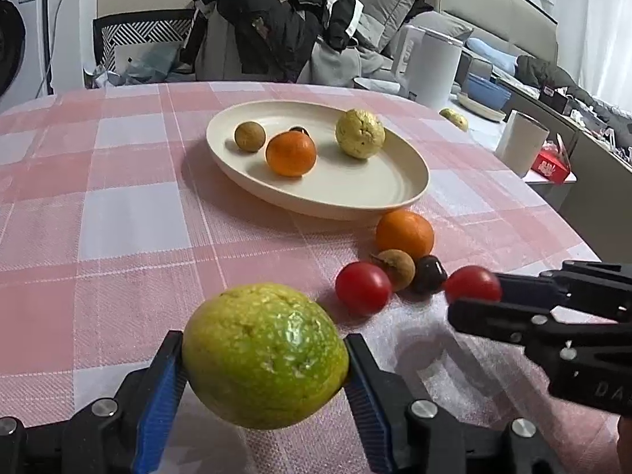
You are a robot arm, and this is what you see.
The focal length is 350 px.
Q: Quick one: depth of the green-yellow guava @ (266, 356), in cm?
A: About 9.4cm
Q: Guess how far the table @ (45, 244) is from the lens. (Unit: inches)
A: About 9.5in
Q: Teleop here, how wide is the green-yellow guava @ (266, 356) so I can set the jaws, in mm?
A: About 48mm
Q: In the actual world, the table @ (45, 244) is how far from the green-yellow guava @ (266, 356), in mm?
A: About 230mm
